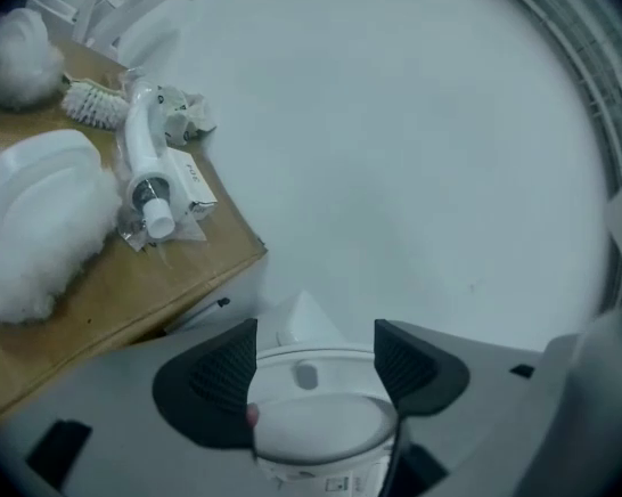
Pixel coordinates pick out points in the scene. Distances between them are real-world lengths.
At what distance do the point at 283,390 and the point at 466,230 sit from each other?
481 millimetres

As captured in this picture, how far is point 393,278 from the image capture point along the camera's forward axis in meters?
0.368

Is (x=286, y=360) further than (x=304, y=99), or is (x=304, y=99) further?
(x=304, y=99)

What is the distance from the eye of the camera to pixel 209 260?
8.88 inches

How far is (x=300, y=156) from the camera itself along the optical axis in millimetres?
336

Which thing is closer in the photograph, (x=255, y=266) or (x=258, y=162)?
(x=258, y=162)

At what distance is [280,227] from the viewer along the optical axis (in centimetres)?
37.2

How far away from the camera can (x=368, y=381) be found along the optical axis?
7.02 inches

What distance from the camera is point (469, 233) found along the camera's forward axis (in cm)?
32.4

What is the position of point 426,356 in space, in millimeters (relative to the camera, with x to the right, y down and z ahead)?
(40, 38, 48)

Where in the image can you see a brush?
(90, 103)

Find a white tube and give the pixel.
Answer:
[142, 164]

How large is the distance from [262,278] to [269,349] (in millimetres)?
240

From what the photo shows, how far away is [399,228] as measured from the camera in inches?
13.53

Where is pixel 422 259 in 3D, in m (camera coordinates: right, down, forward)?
(0.253, 0.027, 0.351)

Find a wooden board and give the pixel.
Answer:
(142,302)

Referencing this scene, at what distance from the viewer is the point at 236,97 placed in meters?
0.320

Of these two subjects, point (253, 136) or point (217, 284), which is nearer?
point (217, 284)

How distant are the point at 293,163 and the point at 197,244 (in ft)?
0.811

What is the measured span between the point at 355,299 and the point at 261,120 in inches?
18.52
